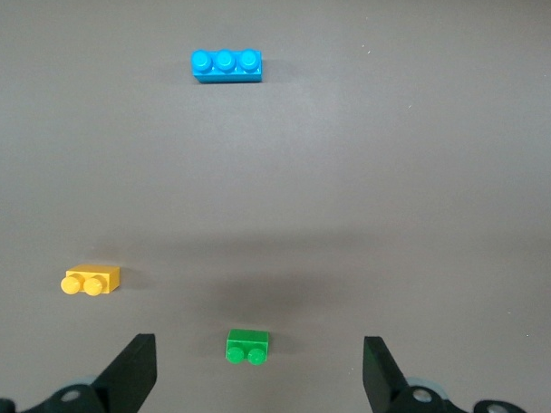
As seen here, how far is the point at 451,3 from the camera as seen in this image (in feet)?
1.666

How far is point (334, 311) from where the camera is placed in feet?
1.851

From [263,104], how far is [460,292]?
436mm

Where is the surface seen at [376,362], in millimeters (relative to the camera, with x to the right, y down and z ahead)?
(37, 58, 128)

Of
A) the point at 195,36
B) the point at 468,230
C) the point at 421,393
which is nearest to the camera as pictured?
the point at 421,393

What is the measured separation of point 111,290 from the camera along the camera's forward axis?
1.722 feet

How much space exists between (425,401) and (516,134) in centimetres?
57.0

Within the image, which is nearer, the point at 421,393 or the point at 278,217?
the point at 421,393

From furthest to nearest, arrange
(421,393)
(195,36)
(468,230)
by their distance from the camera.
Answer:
1. (468,230)
2. (195,36)
3. (421,393)

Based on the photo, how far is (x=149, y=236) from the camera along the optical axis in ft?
1.790

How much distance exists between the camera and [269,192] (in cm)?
53.9

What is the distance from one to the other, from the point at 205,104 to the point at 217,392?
0.464 m

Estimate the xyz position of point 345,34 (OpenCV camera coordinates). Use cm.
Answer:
(10.3, -25.1, 51.2)

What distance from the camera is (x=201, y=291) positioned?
55.7 centimetres

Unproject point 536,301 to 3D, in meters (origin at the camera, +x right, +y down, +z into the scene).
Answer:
(0.435, 0.158, 0.566)

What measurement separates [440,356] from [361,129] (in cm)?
40.1

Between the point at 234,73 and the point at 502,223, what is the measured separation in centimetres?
47.4

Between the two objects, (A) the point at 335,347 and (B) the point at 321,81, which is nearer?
(B) the point at 321,81

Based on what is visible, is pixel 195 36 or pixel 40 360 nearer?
pixel 195 36

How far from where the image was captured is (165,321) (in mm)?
563

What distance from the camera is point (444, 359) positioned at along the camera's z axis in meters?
0.577

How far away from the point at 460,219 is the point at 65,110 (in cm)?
62.4

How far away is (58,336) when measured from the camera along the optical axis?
22.20 inches
